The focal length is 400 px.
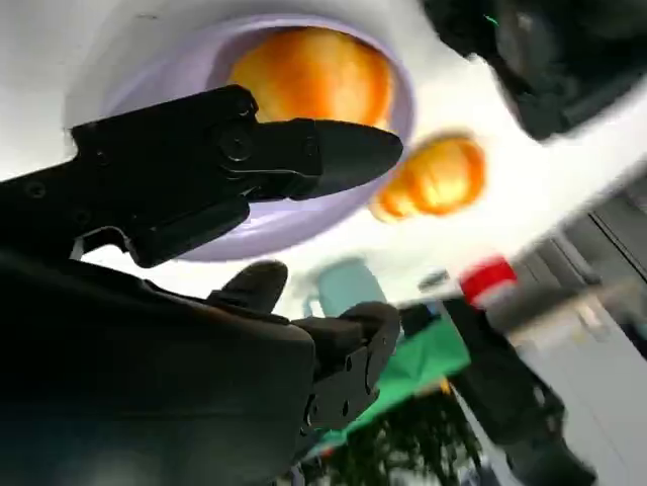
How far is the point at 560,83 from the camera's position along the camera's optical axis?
6.57 inches

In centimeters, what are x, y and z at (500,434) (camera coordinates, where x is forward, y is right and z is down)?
(127.2, 57.3, 61.0)

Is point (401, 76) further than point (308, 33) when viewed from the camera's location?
Yes

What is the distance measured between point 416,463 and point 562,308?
8.837ft

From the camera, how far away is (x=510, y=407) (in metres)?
1.28

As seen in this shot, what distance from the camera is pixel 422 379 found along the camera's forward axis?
103.4 cm

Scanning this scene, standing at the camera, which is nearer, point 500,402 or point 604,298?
point 500,402

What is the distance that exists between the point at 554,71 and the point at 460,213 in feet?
1.05

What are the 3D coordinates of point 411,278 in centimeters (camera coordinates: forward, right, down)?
(61.7, 13.7, 5.0)

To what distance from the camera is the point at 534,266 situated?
2078 mm

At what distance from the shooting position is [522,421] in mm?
1258

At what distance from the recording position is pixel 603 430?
195.0cm

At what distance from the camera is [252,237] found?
310mm

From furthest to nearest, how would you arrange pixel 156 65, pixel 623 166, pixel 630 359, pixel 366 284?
1. pixel 630 359
2. pixel 623 166
3. pixel 366 284
4. pixel 156 65

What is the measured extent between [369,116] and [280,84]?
0.05 m

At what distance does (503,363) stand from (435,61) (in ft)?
4.35

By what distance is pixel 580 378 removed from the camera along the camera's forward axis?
6.671ft

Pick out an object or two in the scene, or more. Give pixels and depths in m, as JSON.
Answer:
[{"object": "bread", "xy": [315, 78], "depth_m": 0.184}, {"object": "plate", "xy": [172, 76], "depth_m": 0.185}]
